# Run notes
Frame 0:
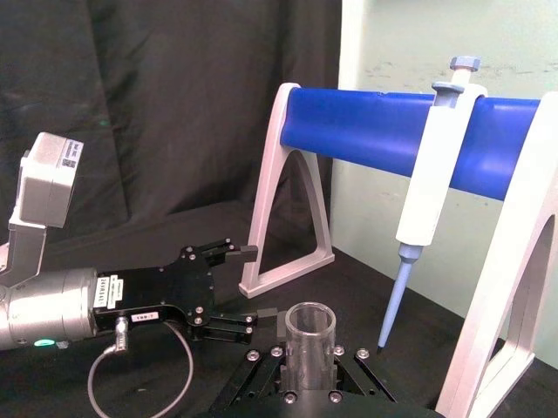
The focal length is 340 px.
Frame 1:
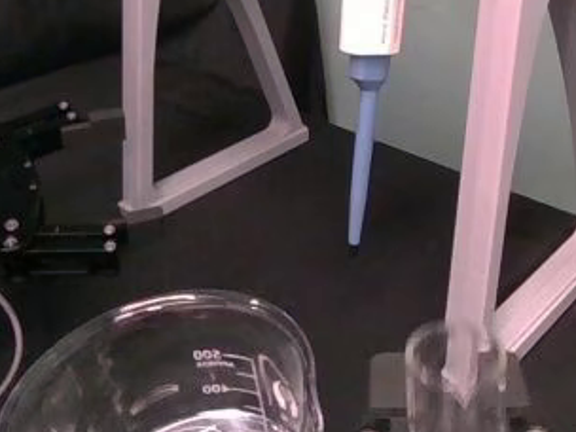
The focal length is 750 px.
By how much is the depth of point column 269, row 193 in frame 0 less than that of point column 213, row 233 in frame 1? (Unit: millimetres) 100 millimeters
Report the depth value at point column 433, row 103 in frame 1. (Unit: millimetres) About 991 millimeters
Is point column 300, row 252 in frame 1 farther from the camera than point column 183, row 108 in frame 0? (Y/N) N
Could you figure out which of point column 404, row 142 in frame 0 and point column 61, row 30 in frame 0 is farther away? Point column 61, row 30 in frame 0
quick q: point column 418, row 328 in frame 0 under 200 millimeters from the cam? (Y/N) N
